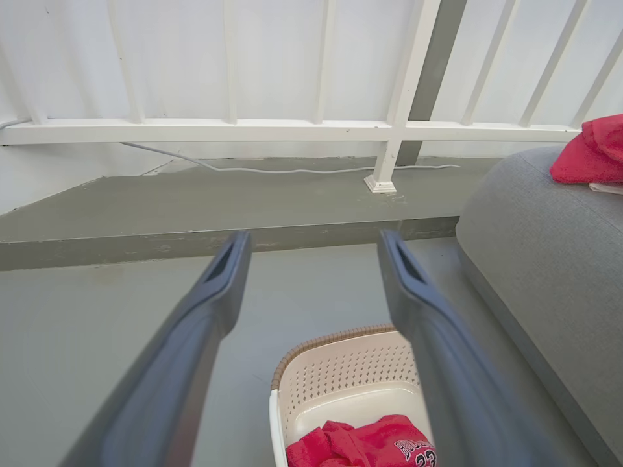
Prompt: Distance of the spot at pixel 172,59 from the lens? Use a full sentence.
Response: Measured from the camera, the spot at pixel 172,59 is 79.2 cm away.

Prompt: Which of these two is further from the camera: the spot at pixel 23,322, the spot at pixel 485,399? Use a full sentence.
Response: Of the spot at pixel 23,322 and the spot at pixel 485,399, the one with the larger depth is the spot at pixel 23,322.

Prompt: Judging by depth only, is the spot at pixel 96,36 nearer to the viewer than the spot at pixel 215,35? Reply YES or NO.
Response: YES

Prompt: Measure the straight-line distance from the spot at pixel 23,322 to the spot at pixel 96,36. Use a full sentence.
Response: Measured in 3D, the distance from the spot at pixel 23,322 to the spot at pixel 96,36 is 61.7 cm.

